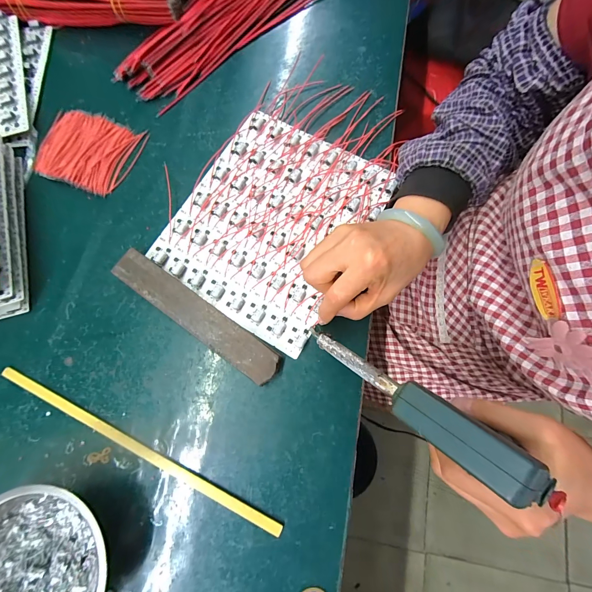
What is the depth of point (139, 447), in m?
0.272
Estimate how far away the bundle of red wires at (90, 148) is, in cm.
34.9
